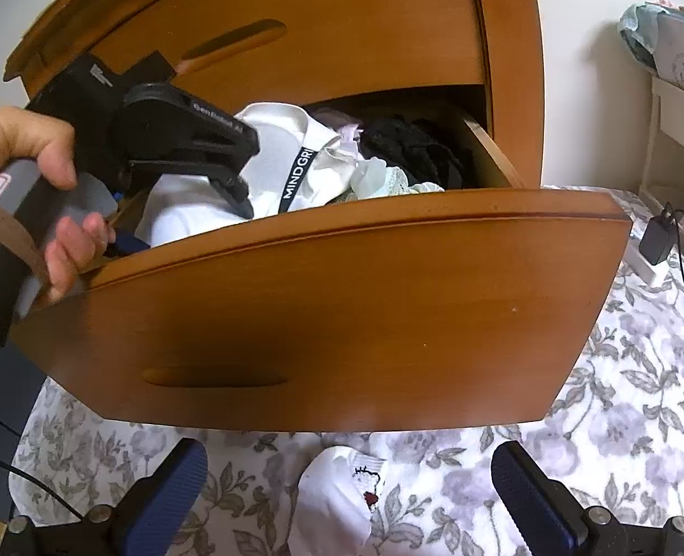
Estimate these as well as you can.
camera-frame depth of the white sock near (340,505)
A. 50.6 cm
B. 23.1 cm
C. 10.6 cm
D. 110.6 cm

B

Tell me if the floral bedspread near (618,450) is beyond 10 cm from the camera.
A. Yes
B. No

A

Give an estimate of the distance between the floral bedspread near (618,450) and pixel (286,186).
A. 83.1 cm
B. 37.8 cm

B

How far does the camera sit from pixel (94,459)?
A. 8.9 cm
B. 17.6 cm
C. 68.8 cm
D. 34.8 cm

D

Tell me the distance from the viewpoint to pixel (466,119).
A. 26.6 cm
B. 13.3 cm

A

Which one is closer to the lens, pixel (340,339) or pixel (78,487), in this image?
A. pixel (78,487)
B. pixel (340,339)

B

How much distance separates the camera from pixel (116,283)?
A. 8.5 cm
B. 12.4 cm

B

